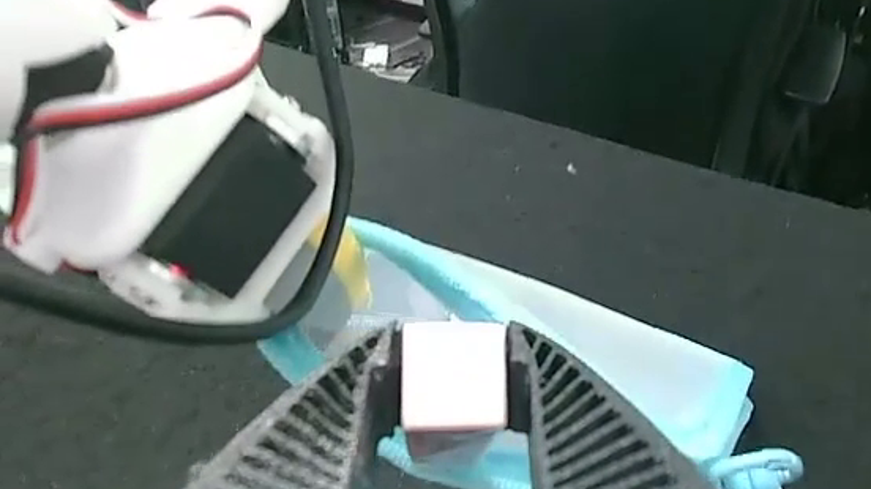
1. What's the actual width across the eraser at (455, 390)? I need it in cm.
2 cm
